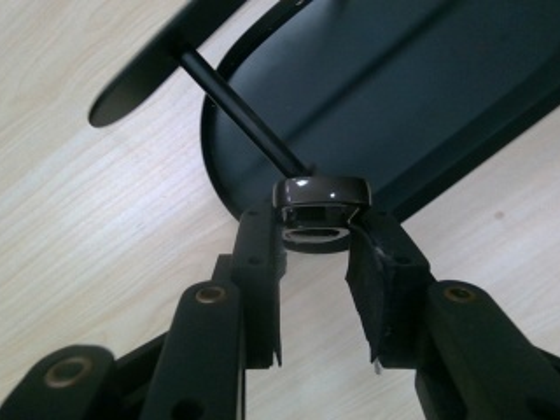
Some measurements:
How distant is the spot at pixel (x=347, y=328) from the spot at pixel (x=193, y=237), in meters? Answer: Around 0.135 meters.
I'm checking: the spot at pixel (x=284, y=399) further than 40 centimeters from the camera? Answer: No.
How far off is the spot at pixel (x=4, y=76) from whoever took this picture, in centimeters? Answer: Around 25.4 centimeters.
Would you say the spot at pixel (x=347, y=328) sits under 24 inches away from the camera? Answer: Yes.
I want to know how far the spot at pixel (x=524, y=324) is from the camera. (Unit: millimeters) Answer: Around 290 millimeters.
